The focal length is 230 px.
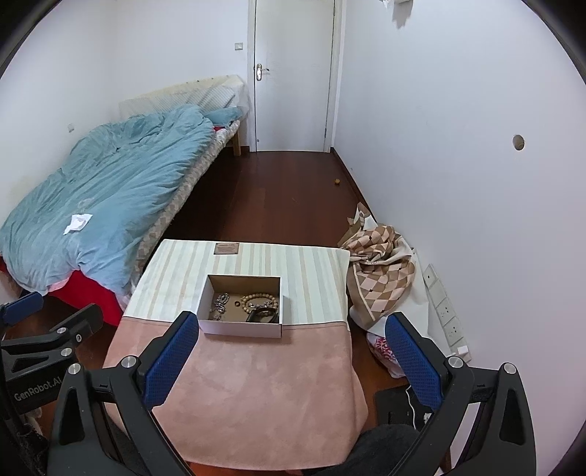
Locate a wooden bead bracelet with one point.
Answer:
(259, 300)

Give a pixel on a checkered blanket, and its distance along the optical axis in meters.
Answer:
(380, 270), 0.940 meters

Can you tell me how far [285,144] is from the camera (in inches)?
95.31

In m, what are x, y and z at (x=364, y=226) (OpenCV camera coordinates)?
(0.383, -0.119, 1.137)

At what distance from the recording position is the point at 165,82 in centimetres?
166.6

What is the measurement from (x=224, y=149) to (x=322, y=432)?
2.705 m

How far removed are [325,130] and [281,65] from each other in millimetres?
908

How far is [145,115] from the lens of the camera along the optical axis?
1468mm

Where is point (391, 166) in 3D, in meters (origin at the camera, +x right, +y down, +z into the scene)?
(0.573, -0.471, 1.135)

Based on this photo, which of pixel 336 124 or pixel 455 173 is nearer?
pixel 455 173

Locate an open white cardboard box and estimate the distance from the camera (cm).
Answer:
(239, 328), 43.6 cm

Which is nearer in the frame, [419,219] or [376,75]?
[419,219]

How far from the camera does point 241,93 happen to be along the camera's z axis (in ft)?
6.019

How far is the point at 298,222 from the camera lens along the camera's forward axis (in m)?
1.503

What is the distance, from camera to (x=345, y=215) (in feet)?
5.196

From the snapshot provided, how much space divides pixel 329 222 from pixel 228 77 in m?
1.789

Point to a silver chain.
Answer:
(221,302)

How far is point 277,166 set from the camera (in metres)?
2.155

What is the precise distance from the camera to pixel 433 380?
0.061 m

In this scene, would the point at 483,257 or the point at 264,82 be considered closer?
the point at 483,257

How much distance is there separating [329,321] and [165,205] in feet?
2.373
